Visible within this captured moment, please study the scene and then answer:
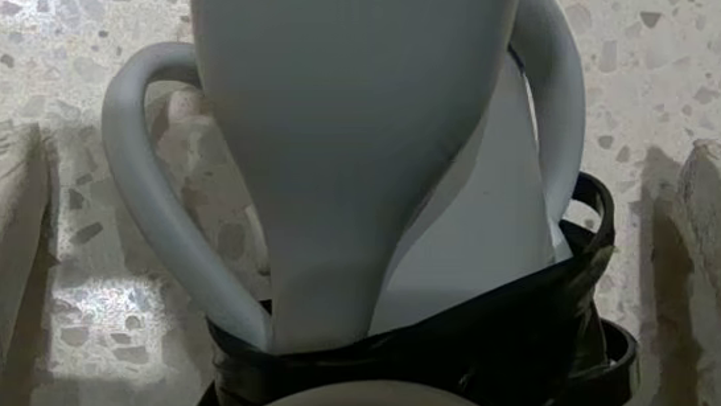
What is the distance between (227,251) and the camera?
13.5cm

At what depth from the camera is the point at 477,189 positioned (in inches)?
4.15

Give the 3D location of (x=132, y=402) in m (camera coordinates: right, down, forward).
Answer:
(-0.036, 0.032, 0.132)

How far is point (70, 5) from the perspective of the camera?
0.430 feet

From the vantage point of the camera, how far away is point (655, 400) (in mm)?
149

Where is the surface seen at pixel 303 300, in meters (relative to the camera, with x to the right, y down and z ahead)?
(-0.007, 0.012, 0.105)

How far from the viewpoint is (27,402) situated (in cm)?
12.8

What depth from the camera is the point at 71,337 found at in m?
0.130

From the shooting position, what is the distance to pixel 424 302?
0.104 metres

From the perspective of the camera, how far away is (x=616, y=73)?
149 millimetres

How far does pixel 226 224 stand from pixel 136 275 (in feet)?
0.054

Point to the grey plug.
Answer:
[346,95]
